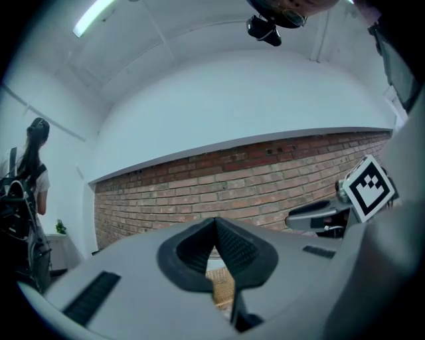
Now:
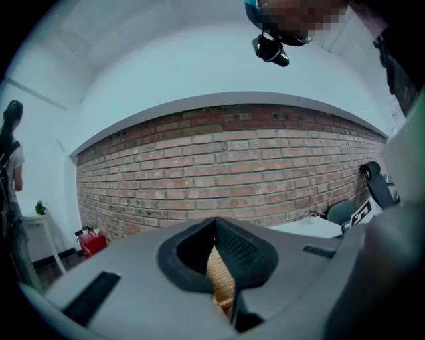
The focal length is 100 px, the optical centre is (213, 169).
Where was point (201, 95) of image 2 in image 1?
[202, 146]
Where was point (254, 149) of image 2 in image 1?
[250, 186]
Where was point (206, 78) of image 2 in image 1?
[205, 128]
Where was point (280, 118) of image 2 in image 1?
[274, 153]
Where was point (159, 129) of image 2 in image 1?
[170, 170]
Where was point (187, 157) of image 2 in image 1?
[195, 195]
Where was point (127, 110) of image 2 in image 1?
[143, 156]
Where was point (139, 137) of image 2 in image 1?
[154, 176]
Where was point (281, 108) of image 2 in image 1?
[274, 142]
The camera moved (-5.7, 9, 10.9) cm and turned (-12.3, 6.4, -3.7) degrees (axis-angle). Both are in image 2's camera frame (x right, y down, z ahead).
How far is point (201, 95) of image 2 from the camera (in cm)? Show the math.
Match in image 1: (202, 146)
Lens distortion: too large to triangulate
Depth by eye: about 39.8 cm
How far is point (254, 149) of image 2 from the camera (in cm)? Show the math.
Match in image 1: (250, 186)
Lens distortion: small
Without the rotation = (250, 186) rotated by (12.3, -6.4, 3.7) degrees = (237, 166)
Parallax in x = 237 - 254 = -17 px
Pixels from centre = 237 - 213 = 24 px
Depth = (focal length * move right - pixels from centre * move ahead) / parallax = (100 * (-5.7) - 24 * 10.9) / (-17) = (-570 - 261.6) / (-17) = -831.6 / (-17) = 48.9 cm
